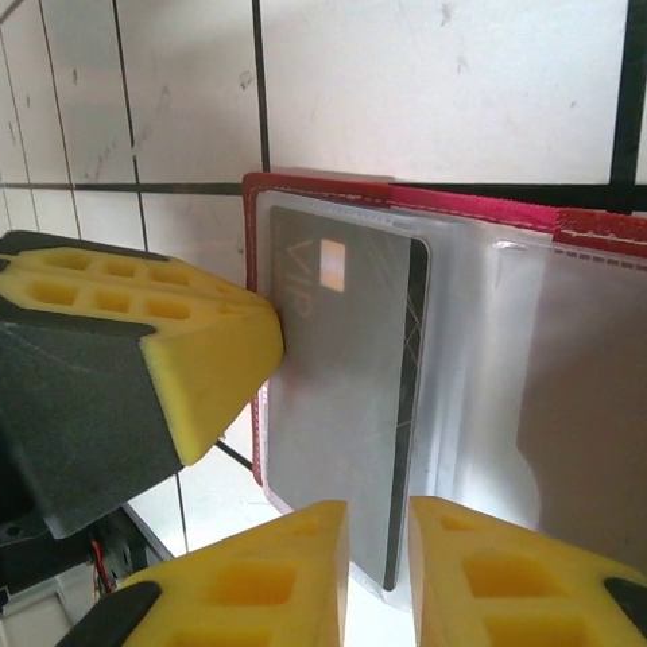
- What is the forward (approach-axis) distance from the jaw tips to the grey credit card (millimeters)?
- 40 millimeters
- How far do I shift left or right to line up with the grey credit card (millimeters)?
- 6 millimeters left
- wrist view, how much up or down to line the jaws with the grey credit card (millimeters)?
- 27 millimeters up
